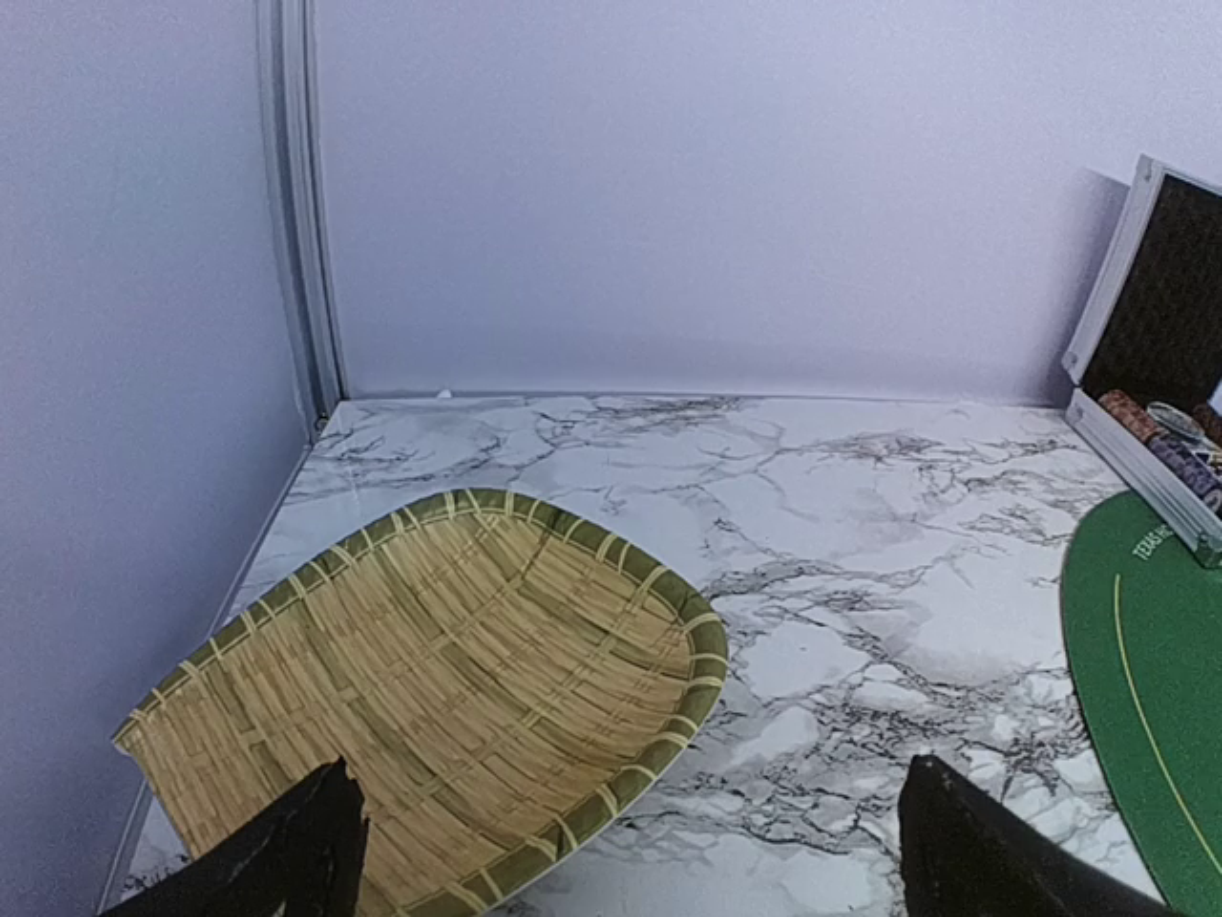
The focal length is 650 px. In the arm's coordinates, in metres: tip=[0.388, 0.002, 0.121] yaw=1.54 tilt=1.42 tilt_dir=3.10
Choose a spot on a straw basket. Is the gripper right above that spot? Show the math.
Straw basket: at (440, 669)
Where the gripper would land: below the picture
Error right in the picture ≈ -0.068 m
Error up in the picture ≈ 0.112 m
Picture right, in the arm's axes = (cos(yaw), sin(yaw)) = (cos(1.54), sin(1.54)) = (0.031, 1.000)
Picture up, in the arm's axes = (-sin(yaw), cos(yaw)) = (-1.000, 0.031)
Move = error right × picture right + error up × picture up = -0.068 × (0.031, 1.000) + 0.112 × (-1.000, 0.031) = (-0.114, -0.065) m
New position = tip + move = (0.388, 0.002) + (-0.114, -0.065) = (0.274, -0.063) m
Distance to move = √((-0.114)² + (-0.065)²) = 0.131 m
Lined up (within 0.02 m)? 0.131 ≥ 0.02, so no
